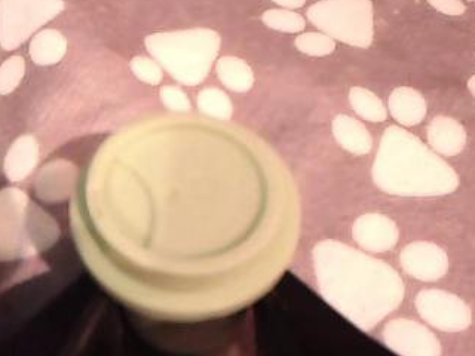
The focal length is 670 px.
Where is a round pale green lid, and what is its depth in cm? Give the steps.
Location: (186, 208)
Edges: (71, 217), (299, 217)
Size in the image = 299 − 71 = 228 px
True size ≈ 3.4 cm
Depth = focal length × true size / size in the image = 670 × 3.4 / 228 = 10.0 cm
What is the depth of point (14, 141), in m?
0.15
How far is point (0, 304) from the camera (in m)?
0.13
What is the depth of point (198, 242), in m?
0.09
